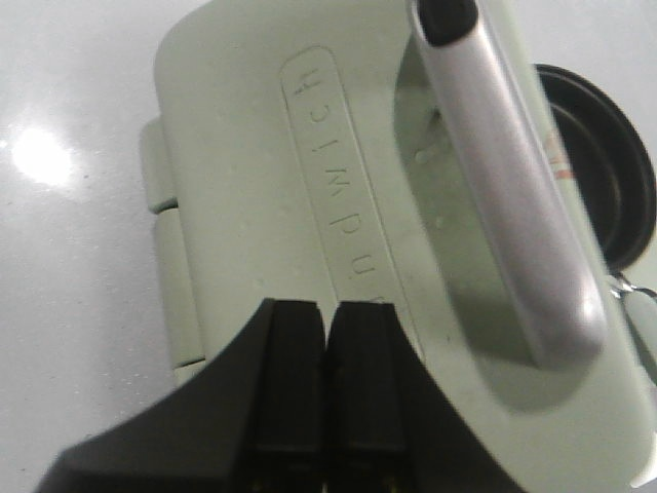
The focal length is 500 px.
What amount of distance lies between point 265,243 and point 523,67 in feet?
0.341

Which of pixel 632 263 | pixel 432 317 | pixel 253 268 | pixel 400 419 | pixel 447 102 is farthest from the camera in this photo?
pixel 632 263

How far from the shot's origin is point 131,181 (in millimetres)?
335

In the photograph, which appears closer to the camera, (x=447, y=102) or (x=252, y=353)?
(x=252, y=353)

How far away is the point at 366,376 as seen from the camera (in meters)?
0.086

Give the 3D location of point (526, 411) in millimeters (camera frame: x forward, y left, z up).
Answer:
(145, -56, -53)

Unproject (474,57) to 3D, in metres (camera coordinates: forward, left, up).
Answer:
(0.129, -0.037, 0.043)

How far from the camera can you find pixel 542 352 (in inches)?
5.31

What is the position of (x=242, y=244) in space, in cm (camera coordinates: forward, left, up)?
(19.1, 3.3, -0.7)

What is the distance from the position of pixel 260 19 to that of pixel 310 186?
6.9 centimetres

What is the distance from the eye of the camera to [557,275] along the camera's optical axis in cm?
12.6

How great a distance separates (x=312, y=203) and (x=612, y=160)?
34.3cm

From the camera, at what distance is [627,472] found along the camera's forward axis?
136 millimetres

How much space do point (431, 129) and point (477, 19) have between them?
1.57 inches

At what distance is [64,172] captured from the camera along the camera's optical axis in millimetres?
322

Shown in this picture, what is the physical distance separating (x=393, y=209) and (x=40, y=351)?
0.763 ft

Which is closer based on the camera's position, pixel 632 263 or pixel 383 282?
pixel 383 282

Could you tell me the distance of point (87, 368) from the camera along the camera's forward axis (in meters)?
0.293

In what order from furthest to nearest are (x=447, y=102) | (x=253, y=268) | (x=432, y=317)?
(x=253, y=268) > (x=432, y=317) > (x=447, y=102)

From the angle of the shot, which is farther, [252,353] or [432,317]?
[432,317]

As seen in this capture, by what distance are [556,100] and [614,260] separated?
0.134 m

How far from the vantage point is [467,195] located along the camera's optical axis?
157 mm

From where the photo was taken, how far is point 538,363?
141mm
